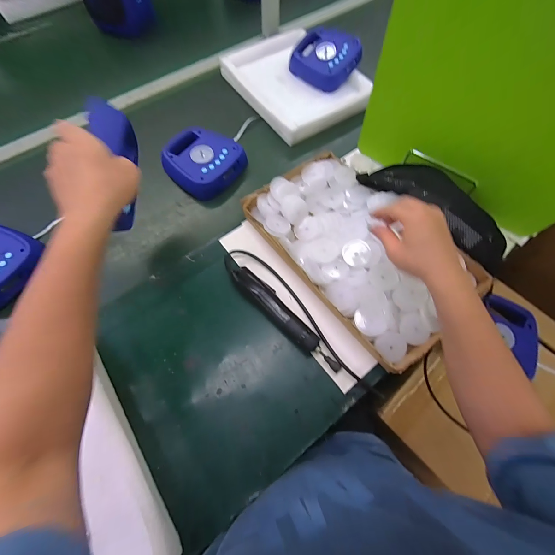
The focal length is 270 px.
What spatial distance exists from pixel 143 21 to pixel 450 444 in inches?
54.46

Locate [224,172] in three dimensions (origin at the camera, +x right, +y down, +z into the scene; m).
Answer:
(-0.117, -0.233, 0.595)

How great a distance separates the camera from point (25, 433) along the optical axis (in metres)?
0.217

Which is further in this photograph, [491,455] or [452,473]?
[452,473]

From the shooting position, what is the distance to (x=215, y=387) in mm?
440

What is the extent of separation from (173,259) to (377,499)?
49.0 centimetres

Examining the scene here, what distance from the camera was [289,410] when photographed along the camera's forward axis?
426 millimetres

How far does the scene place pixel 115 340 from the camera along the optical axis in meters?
0.473

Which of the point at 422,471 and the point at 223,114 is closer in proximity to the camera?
the point at 422,471

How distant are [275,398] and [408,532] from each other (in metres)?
0.235

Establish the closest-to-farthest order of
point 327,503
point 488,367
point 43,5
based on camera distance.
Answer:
point 327,503, point 488,367, point 43,5

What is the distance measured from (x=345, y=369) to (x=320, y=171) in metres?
0.401

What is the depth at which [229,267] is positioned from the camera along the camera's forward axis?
511 mm

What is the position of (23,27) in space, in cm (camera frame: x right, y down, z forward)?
(-86.4, -84.8, 91.0)

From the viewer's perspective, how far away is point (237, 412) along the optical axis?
0.426 meters

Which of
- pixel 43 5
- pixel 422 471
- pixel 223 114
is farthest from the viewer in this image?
pixel 43 5

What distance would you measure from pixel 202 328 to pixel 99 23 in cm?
105.5

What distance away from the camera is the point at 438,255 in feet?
1.071

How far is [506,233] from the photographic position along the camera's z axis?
0.533m

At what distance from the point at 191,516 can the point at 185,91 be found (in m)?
0.963

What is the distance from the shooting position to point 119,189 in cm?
30.7

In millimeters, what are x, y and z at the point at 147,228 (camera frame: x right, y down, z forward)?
(-279, -106, 577)
